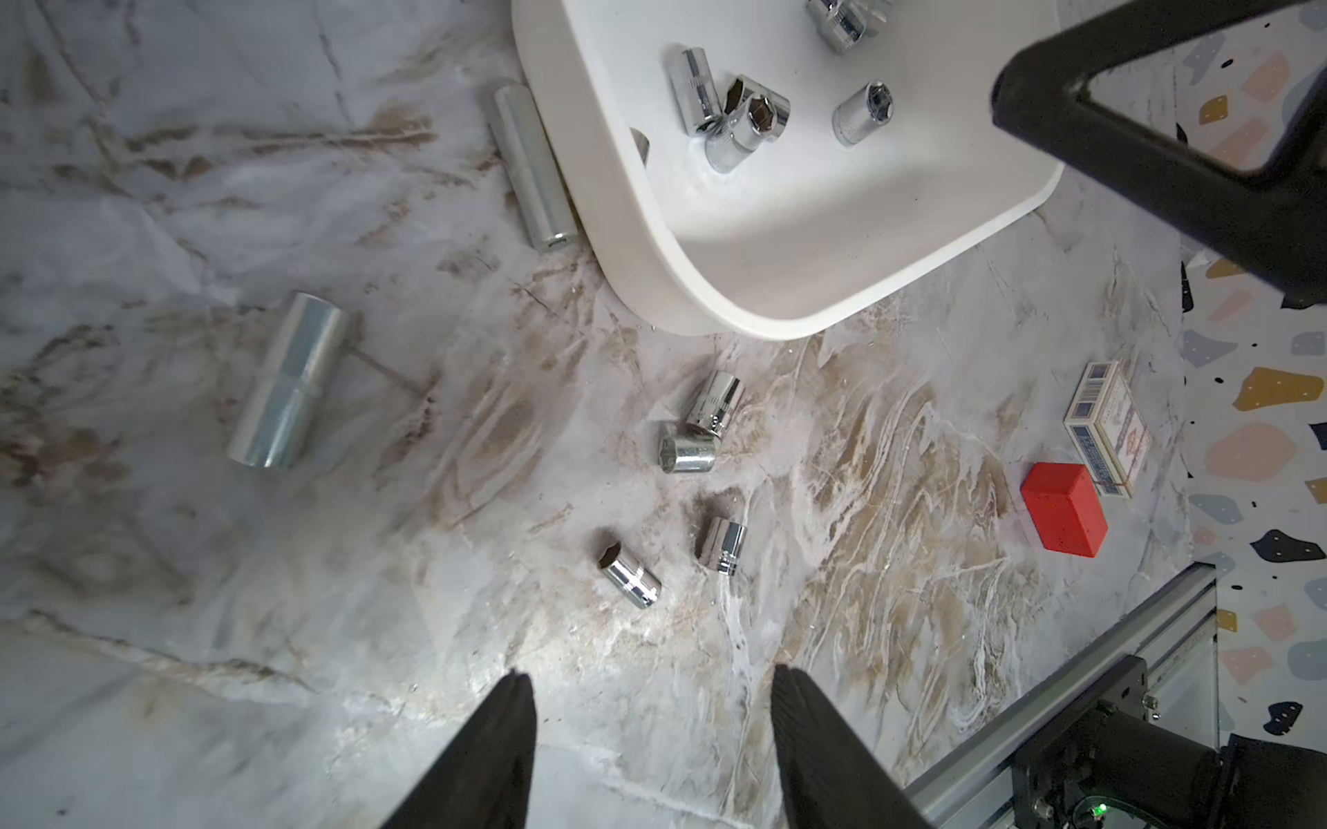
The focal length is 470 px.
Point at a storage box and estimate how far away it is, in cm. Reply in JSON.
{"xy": [1103, 421], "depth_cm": 34.2}
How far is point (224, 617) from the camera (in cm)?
13.5
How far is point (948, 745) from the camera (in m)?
0.29
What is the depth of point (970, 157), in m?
0.25
